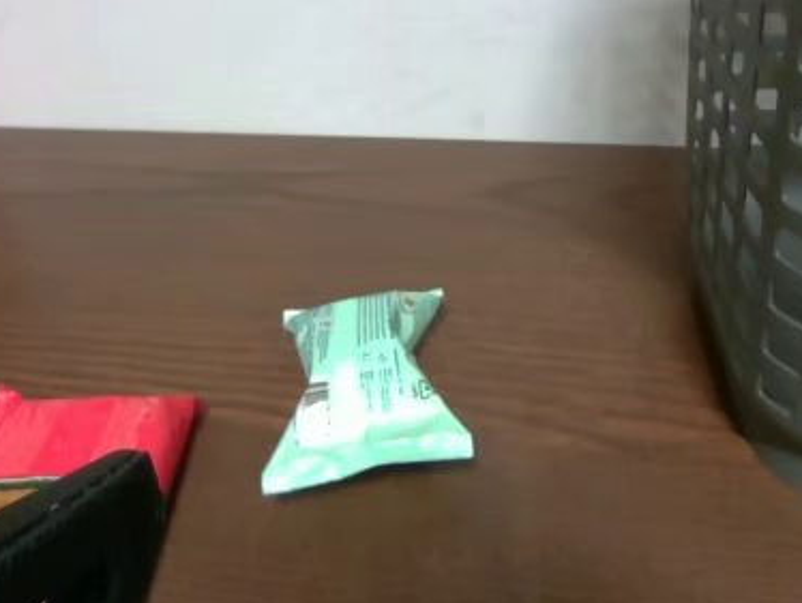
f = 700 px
Would you say the red packet seen at (35, 438) is left or right of the gripper? Tell me briefly.
Answer: Hmm, left.
What's the remaining forward stroke to the mint-green packet seen at (372, 419)? Tell me briefly.
Answer: Around 163 mm to go.
How far left/right must the TCP travel to sit in line with the mint-green packet seen at (372, 419)? Tell me briefly.
Answer: Best guess: 49 mm left.
What's the distance from my viewpoint to the red packet seen at (35, 438)? Tell me briefly.
Answer: Around 293 mm.
